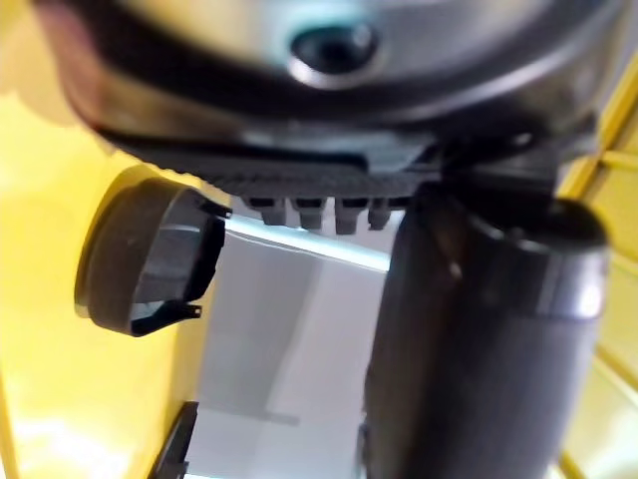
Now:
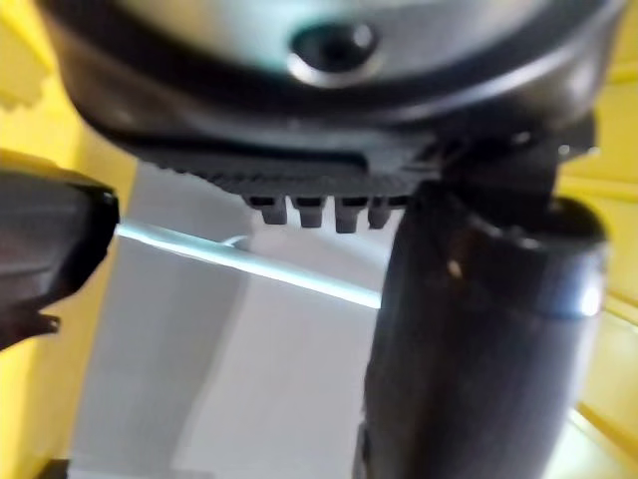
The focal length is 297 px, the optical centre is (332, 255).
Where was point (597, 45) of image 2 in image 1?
on the gripper
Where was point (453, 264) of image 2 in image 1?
on the gripper
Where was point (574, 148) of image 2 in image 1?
on the gripper
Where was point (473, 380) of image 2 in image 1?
on the gripper
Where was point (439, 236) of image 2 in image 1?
on the gripper
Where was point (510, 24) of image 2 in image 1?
on the gripper
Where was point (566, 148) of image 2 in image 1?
on the gripper
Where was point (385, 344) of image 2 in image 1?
on the gripper
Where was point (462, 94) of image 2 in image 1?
on the gripper
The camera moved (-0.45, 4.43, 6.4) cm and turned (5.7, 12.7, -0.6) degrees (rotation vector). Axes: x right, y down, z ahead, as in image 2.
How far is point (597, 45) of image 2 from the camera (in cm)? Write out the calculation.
Same point in image 1: it moves with the camera, so can't triangulate
Depth ≈ 4.3 cm
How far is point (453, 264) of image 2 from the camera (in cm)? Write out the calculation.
Same point in image 1: it moves with the camera, so can't triangulate
Depth ≈ 5.2 cm
